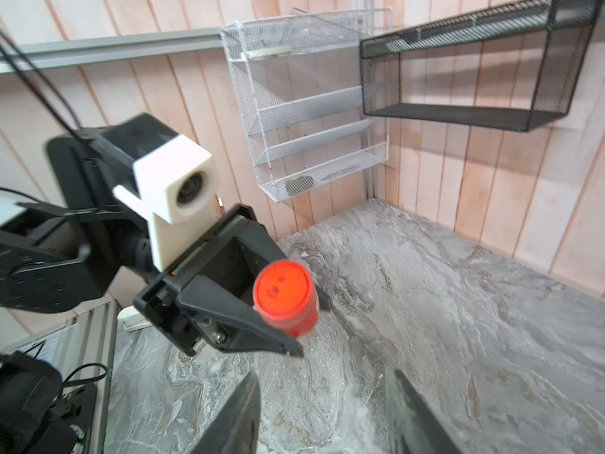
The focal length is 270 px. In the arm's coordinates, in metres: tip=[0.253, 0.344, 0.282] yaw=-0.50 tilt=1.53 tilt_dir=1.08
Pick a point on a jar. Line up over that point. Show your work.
Jar: pixel (285, 296)
Where the gripper would land: below the picture
Offset right in the picture ~ -0.022 m
Offset up in the picture ~ 0.046 m
Picture right, in the arm's axes = (cos(yaw), sin(yaw)) = (cos(-0.50), sin(-0.50)) = (0.878, -0.479)
Picture up, in the arm's axes = (-sin(yaw), cos(yaw)) = (0.479, 0.878)
Move = offset right * picture right + offset up * picture up = -0.022 * (0.878, -0.479) + 0.046 * (0.479, 0.878) = (0.003, 0.051) m
New position = tip + move = (0.253, 0.344) + (0.003, 0.051) = (0.256, 0.395) m
Distance to move = sqrt(0.003**2 + 0.051**2) = 0.051 m
Already lined up (within 0.02 m)? 0.051 >= 0.02, so no
